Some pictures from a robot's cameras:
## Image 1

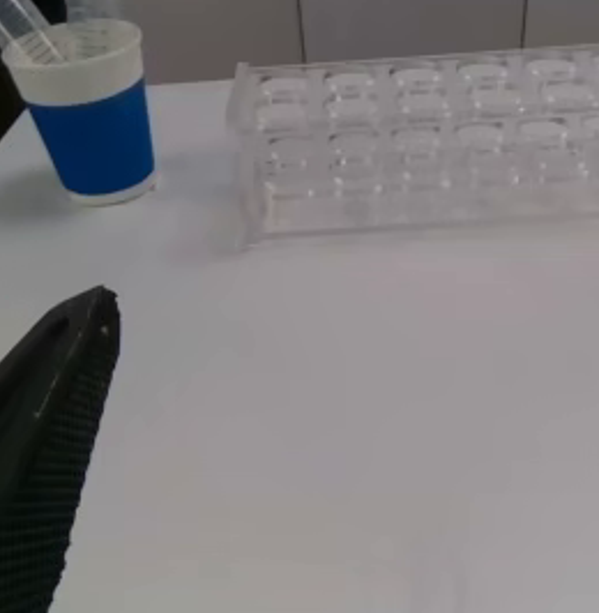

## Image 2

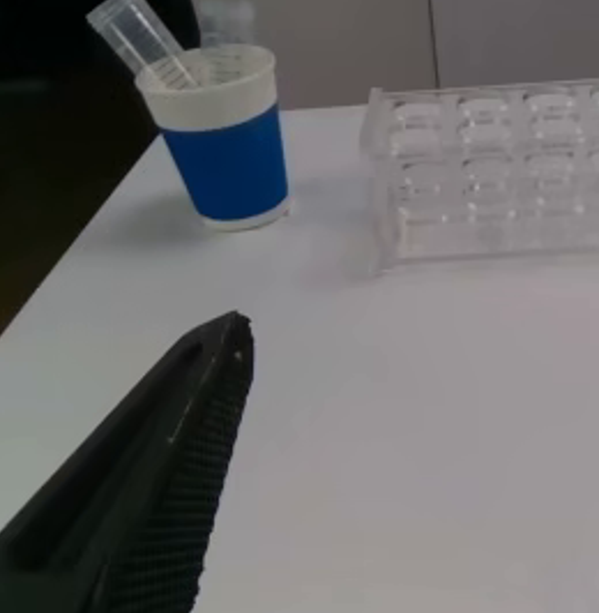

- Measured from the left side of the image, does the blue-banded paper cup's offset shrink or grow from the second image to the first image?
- Shrink.
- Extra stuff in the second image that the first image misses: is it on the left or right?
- Left.
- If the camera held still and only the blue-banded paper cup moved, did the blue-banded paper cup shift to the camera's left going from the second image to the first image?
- Yes.
